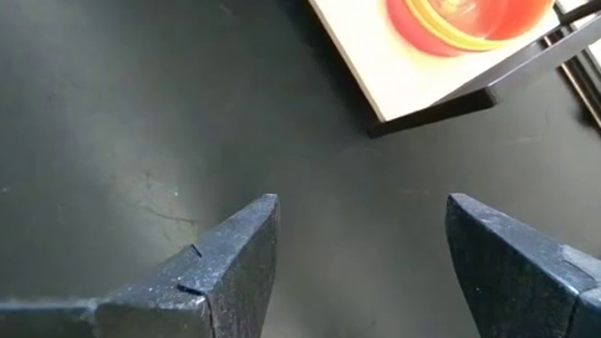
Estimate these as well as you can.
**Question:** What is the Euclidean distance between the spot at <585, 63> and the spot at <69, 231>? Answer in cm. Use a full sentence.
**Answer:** Taking depth into account, the spot at <585, 63> and the spot at <69, 231> are 50.1 centimetres apart.

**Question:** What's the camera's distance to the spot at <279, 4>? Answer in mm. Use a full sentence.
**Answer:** The spot at <279, 4> appears at a camera distance of 362 millimetres.

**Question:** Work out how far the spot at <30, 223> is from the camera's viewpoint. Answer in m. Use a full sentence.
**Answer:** The distance from the camera to the spot at <30, 223> is 0.322 metres.

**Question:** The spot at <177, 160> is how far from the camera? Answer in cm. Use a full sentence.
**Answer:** The spot at <177, 160> lies at roughly 33.9 centimetres from the camera.

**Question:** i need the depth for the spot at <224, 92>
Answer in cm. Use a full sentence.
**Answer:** The spot at <224, 92> is at a depth of 34.8 centimetres.

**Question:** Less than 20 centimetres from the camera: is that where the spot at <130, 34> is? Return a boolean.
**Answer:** False

